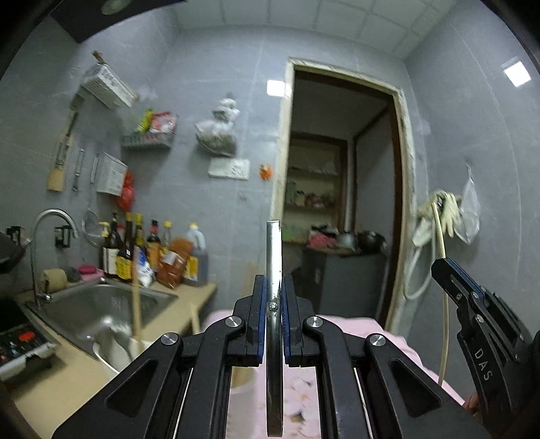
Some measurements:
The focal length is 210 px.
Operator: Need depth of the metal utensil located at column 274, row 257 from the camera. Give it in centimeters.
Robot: 12.9 centimeters
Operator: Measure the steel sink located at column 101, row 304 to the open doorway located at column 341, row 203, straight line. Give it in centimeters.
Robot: 218.2 centimeters
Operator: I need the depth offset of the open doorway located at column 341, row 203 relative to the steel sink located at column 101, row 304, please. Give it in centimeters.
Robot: 160.4 centimeters
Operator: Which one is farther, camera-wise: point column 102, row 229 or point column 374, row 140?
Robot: Point column 374, row 140
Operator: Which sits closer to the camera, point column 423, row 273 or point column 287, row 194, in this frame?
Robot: Point column 423, row 273
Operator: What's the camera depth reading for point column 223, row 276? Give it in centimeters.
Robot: 86.5 centimeters
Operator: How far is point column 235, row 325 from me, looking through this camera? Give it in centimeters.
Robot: 7.6 centimeters
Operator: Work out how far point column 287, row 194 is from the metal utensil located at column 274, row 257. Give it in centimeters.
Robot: 211.9 centimeters
